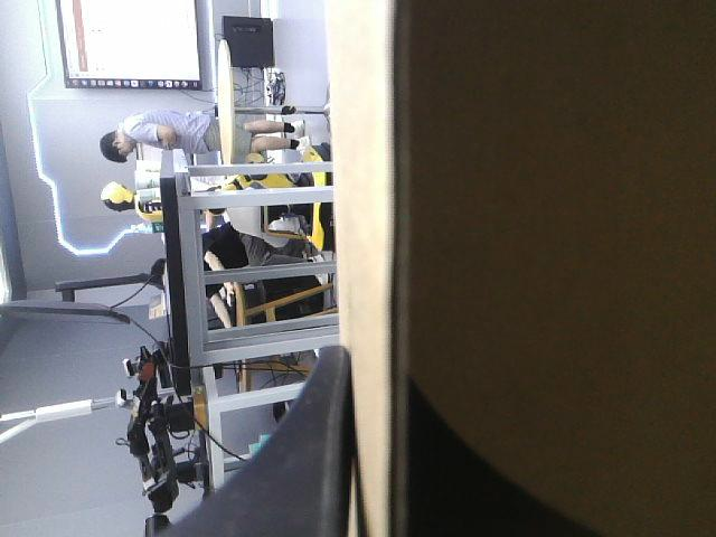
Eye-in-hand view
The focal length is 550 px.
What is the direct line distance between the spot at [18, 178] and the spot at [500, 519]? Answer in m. 5.55 m or so.
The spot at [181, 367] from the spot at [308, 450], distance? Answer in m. Somewhere around 2.97 m.
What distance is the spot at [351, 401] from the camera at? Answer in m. Approximately 0.10 m.
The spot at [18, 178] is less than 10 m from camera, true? Yep.
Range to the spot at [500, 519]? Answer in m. That's 0.06 m.
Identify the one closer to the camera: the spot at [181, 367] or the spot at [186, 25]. The spot at [181, 367] is the nearer one.
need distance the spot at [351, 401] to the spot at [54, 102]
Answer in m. Roughly 5.47 m.
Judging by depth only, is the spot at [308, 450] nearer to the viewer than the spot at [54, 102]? Yep.
